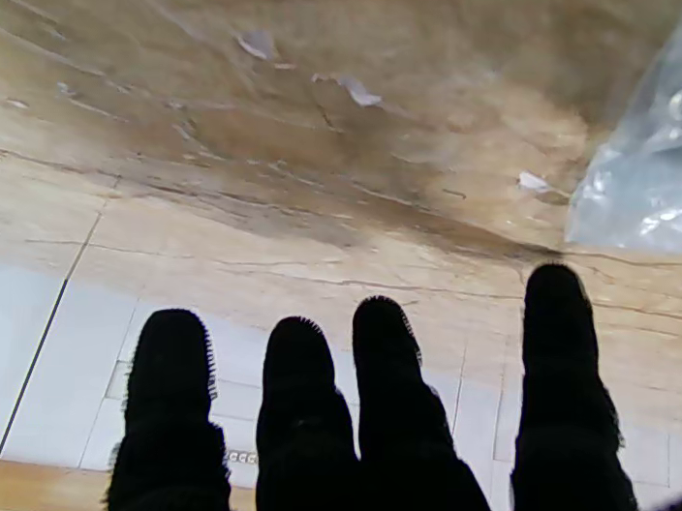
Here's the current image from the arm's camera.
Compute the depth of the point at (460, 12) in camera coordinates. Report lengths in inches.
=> About 3.1 inches.
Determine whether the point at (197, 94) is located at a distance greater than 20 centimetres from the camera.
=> No.
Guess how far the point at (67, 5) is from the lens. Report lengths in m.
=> About 0.107 metres.
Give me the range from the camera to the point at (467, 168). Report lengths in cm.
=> About 12.2 centimetres.
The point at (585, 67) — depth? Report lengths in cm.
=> About 8.2 centimetres.
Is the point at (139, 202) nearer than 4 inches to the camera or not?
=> No.
